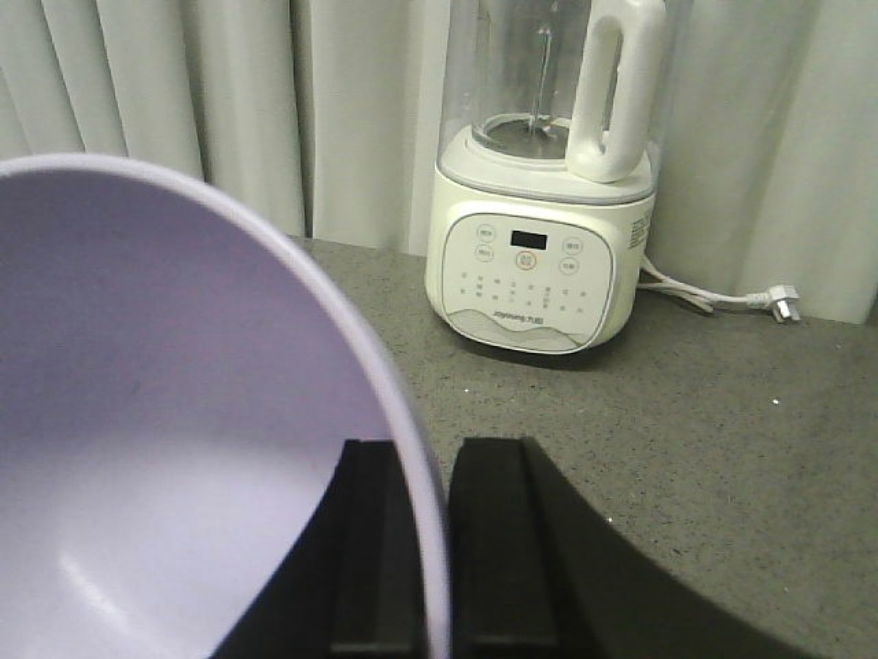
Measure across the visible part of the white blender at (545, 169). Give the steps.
Actual size ≈ 19.1 cm
Edges: (438, 159), (656, 181)
Size in pixels = √((656 - 438)² + (181 - 159)²) = 219 px
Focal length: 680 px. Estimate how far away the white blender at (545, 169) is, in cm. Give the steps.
Depth = focal length · actual size / size in pixels = 680 · 19.1 / 219 = 59.3 cm
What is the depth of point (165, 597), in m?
0.16
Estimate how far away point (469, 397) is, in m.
0.60
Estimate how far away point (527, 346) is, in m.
0.62
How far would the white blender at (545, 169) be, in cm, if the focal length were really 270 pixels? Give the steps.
Depth = focal length · actual size / size in pixels = 270 · 19.1 / 219 = 23.5 cm
